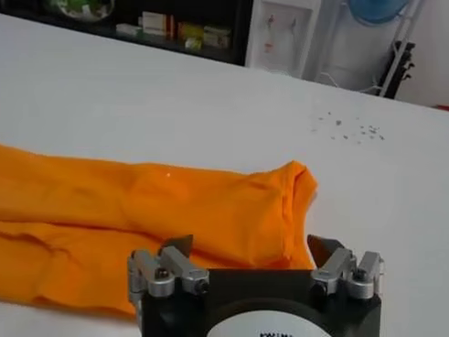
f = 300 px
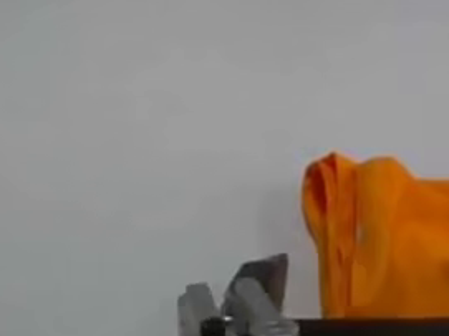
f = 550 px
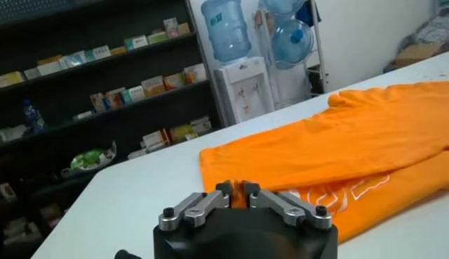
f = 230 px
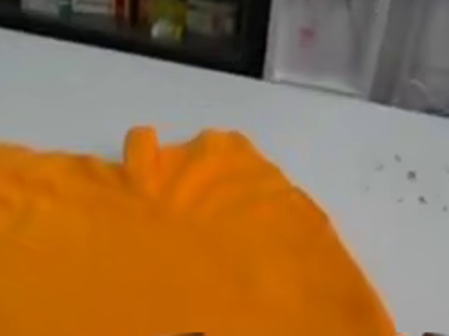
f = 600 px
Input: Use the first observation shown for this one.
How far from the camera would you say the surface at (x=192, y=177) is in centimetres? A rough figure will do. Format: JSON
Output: {"answer_cm": 33}
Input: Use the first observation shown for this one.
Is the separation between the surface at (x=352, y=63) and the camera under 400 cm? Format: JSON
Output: {"answer": true}
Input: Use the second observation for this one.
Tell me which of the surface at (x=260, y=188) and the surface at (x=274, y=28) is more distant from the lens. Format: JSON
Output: {"answer": "surface at (x=274, y=28)"}
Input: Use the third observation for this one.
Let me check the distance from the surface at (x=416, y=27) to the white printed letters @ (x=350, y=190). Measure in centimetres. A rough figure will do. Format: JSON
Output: {"answer_cm": 265}
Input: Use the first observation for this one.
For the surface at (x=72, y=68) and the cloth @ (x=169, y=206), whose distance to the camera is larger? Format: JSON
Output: {"answer": "surface at (x=72, y=68)"}
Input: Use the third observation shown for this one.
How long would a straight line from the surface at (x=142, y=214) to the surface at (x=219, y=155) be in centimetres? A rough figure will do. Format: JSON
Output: {"answer_cm": 18}
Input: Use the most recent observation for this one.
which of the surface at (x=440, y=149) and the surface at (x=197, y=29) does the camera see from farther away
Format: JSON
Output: {"answer": "surface at (x=197, y=29)"}
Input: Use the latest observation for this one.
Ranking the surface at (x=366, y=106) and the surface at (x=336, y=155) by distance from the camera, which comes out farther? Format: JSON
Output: {"answer": "surface at (x=366, y=106)"}
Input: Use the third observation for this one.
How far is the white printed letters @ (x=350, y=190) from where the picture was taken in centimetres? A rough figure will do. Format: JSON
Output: {"answer_cm": 27}
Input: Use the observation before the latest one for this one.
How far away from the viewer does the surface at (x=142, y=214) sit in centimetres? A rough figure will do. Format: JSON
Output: {"answer_cm": 36}
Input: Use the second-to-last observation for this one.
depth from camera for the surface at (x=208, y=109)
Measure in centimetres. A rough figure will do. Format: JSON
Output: {"answer_cm": 186}
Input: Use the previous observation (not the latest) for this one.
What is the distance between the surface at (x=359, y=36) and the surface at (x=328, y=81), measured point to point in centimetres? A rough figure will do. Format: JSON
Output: {"answer_cm": 45}
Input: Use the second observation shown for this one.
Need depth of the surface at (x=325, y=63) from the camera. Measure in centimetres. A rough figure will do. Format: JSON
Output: {"answer_cm": 37}
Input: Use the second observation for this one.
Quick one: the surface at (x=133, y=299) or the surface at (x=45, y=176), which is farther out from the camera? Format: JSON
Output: {"answer": "surface at (x=45, y=176)"}
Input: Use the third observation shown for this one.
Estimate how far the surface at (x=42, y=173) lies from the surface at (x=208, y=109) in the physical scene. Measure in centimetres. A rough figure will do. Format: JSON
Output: {"answer_cm": 130}
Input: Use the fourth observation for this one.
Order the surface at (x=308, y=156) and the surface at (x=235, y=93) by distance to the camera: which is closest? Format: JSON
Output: {"answer": "surface at (x=308, y=156)"}
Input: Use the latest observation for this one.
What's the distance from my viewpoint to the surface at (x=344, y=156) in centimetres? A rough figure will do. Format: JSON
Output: {"answer_cm": 55}
